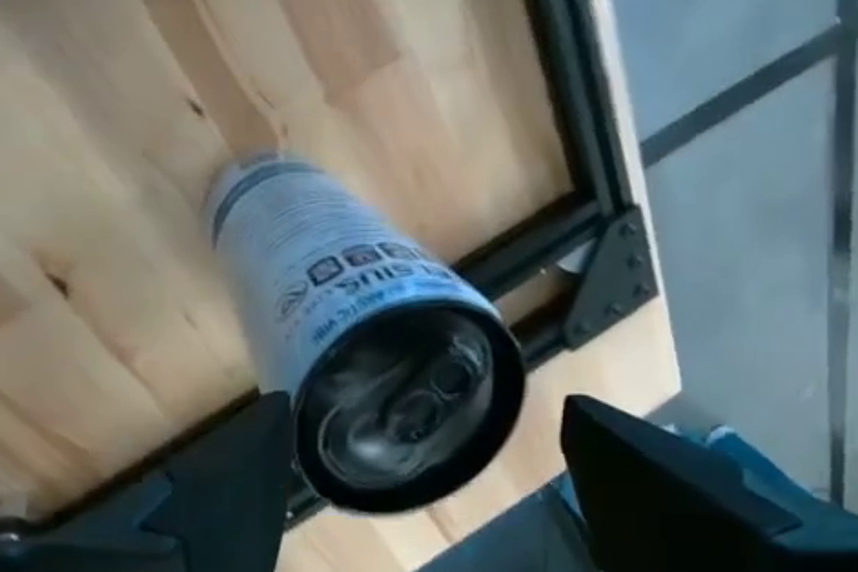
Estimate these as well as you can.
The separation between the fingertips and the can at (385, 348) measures 0.02 m.
